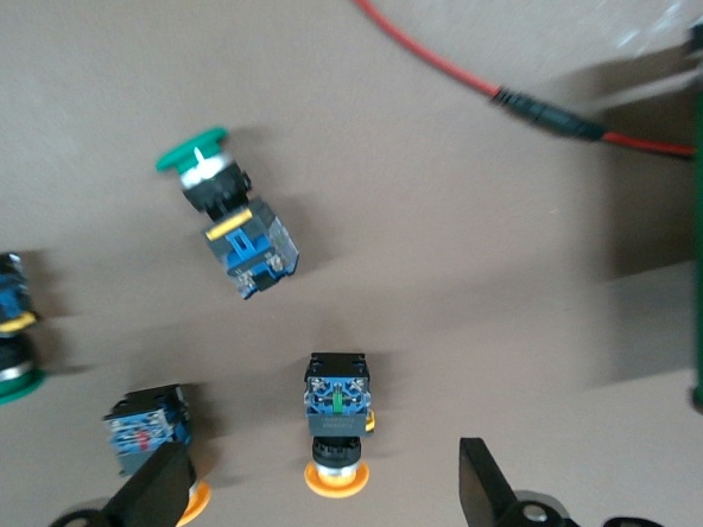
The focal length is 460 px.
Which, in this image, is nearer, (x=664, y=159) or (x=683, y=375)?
(x=664, y=159)

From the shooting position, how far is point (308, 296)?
265 mm

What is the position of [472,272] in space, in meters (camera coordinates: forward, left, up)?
(0.262, -0.069, -0.005)

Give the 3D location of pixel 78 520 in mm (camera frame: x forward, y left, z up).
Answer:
(102, 62, -58)

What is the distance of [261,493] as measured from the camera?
1.001 feet

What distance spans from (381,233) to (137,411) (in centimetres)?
17.0

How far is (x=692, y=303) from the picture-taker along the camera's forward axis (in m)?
0.270

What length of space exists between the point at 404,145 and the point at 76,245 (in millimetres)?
186

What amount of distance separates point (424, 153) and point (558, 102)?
0.073m

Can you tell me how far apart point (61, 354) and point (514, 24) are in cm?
30.9

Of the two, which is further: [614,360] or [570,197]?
[614,360]

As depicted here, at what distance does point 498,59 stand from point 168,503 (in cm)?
23.5

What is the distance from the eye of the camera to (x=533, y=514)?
10.1cm

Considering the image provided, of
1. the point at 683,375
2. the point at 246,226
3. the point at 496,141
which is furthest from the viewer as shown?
the point at 683,375

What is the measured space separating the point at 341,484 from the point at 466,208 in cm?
17.5

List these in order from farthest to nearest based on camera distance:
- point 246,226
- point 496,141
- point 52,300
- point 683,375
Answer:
point 683,375, point 52,300, point 496,141, point 246,226

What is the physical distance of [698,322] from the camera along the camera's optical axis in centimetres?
21.2

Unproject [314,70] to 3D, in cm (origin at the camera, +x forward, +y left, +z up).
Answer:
(23.0, 1.8, 9.5)

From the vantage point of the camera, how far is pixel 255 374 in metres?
0.279

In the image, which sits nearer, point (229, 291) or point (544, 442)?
point (229, 291)

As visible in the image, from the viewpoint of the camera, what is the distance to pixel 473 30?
226 mm

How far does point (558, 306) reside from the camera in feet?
0.884

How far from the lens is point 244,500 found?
30.6cm
